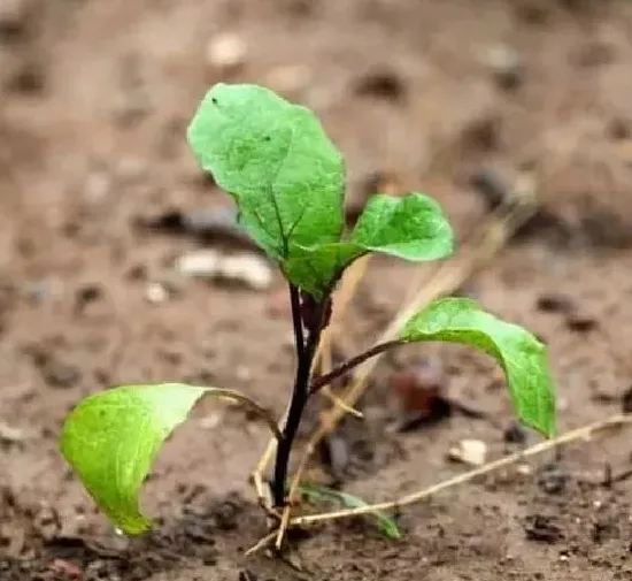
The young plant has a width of 9cm.
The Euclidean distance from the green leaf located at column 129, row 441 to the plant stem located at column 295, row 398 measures 4cm.
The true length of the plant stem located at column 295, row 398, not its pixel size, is 4cm.
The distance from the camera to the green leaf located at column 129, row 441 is 35cm.
